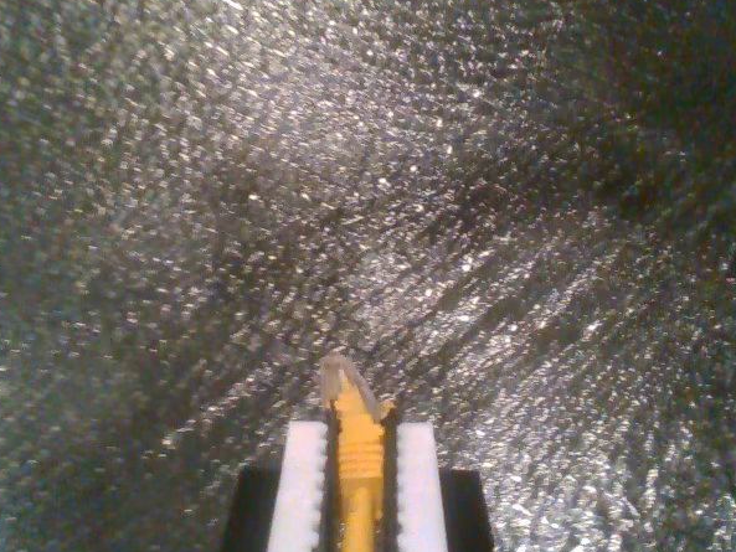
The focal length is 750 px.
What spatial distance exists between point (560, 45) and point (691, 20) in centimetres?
5.2

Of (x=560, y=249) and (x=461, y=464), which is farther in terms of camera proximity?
(x=560, y=249)

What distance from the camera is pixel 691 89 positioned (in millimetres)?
294

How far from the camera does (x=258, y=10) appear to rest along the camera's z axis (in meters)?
0.290

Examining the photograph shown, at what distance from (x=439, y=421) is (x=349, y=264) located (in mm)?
69

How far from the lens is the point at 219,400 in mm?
286

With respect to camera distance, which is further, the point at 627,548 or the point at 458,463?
the point at 627,548

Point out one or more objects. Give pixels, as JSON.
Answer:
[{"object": "clear plug", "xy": [336, 381]}, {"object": "cable", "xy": [358, 473]}]

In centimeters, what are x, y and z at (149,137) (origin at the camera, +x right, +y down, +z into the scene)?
(-8.3, -5.3, 28.7)

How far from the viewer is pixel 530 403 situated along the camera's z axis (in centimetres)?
28.9

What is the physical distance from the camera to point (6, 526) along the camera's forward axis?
282 millimetres

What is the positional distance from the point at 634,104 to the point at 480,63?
0.201 ft

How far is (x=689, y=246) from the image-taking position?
0.292 m

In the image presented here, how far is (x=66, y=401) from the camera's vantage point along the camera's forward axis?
284mm

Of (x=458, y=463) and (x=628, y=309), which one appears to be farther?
(x=628, y=309)

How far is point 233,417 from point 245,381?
0.046ft

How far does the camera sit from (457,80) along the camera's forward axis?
0.292 metres

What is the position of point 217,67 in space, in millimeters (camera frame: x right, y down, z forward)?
(-57, -79, 289)
